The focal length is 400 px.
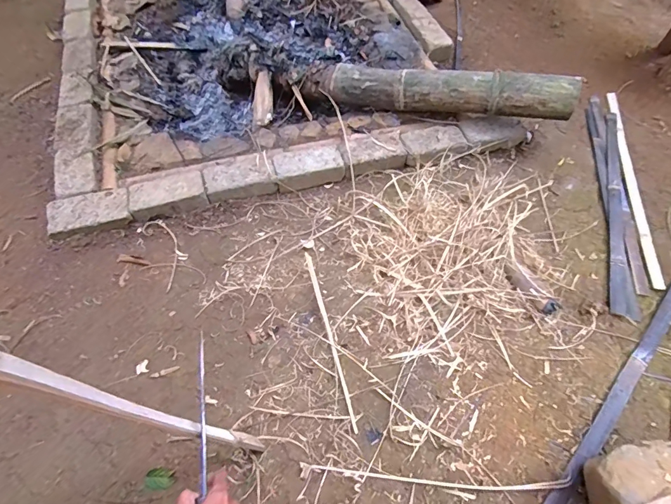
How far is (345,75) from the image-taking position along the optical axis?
1320 mm

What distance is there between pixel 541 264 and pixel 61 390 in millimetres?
1055

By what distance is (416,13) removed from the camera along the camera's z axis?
168.2cm

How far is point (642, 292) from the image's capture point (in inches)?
41.59

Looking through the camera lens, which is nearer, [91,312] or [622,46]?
[91,312]

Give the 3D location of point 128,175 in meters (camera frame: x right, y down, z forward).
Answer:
(-0.628, -0.232, 1.211)

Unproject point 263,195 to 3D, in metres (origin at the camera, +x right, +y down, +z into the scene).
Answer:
(-0.219, -0.171, 1.217)

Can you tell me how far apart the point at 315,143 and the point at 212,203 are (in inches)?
15.13

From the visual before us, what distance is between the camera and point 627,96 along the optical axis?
5.069 ft

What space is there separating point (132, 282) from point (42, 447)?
1.316ft

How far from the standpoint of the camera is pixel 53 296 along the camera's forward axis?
1.026 meters

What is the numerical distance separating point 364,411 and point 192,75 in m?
1.407

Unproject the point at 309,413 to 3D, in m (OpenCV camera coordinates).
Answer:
(-0.058, 0.357, 0.882)

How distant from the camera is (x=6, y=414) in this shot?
85.7 cm

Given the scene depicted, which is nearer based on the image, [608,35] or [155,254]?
[155,254]

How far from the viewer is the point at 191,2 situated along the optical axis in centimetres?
179.6

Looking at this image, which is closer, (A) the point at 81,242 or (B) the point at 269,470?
(B) the point at 269,470

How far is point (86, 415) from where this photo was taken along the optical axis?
86.6 centimetres

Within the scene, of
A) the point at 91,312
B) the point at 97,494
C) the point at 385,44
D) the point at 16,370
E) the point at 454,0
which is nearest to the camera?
the point at 16,370

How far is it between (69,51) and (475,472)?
1.904m

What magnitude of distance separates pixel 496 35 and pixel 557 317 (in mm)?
1352

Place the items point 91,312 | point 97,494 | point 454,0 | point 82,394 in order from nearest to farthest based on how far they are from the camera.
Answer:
point 82,394 < point 97,494 < point 91,312 < point 454,0

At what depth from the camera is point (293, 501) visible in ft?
2.563
